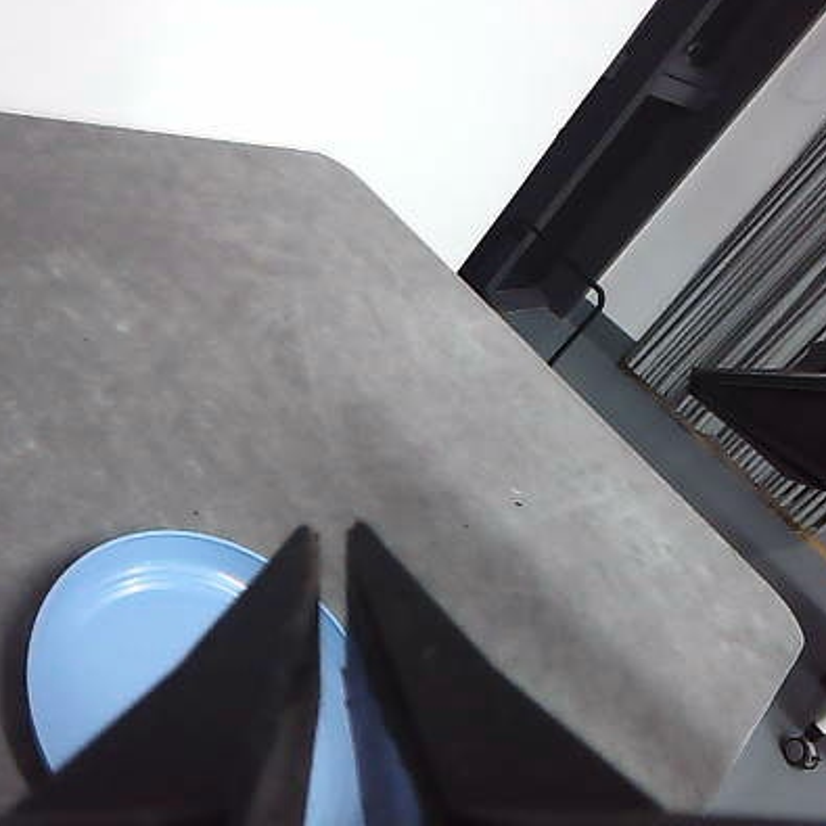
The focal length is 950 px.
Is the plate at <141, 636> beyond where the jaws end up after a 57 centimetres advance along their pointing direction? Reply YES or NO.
NO
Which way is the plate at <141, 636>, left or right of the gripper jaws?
left
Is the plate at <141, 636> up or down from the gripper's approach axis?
down
